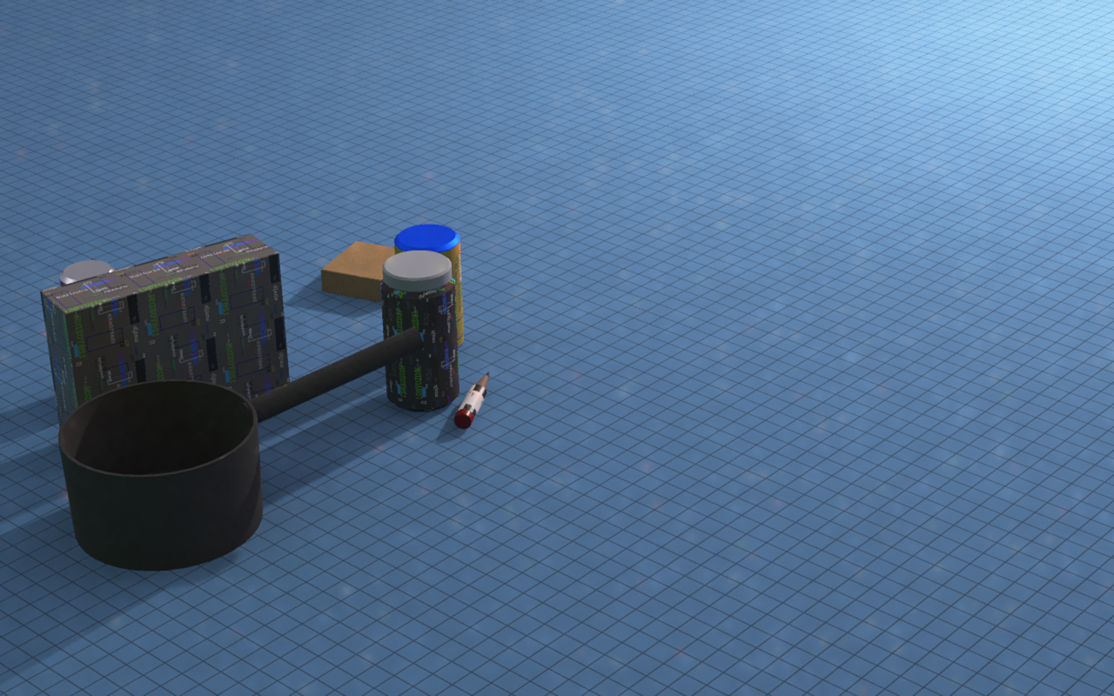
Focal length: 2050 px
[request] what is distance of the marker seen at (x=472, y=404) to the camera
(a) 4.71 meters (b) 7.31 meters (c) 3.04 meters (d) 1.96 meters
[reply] (d)
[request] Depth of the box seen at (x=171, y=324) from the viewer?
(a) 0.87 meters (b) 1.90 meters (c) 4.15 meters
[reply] (b)
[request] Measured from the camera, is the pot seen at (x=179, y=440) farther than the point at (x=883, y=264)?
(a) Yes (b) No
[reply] (b)
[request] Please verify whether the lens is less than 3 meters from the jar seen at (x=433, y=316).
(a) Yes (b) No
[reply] (a)
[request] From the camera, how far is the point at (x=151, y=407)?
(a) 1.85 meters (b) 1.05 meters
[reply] (a)
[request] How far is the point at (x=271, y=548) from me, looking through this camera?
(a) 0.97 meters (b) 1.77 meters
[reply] (b)
